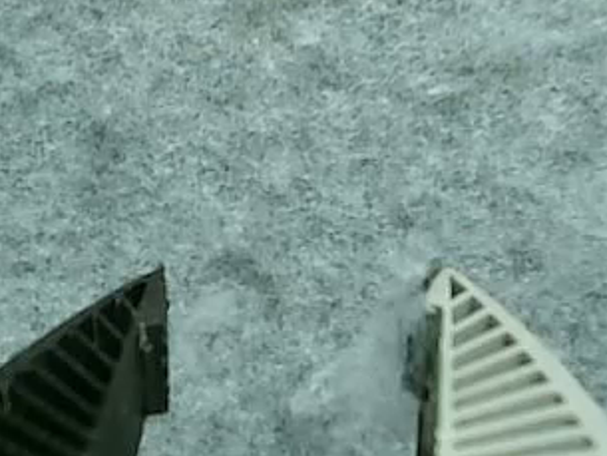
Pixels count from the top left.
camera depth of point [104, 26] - 15.0 centimeters
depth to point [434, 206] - 16.0 centimeters
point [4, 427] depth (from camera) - 9.5 centimeters
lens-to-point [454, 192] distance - 16.0 centimeters
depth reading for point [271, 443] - 16.0 centimeters
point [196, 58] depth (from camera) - 15.2 centimeters
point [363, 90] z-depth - 15.7 centimeters
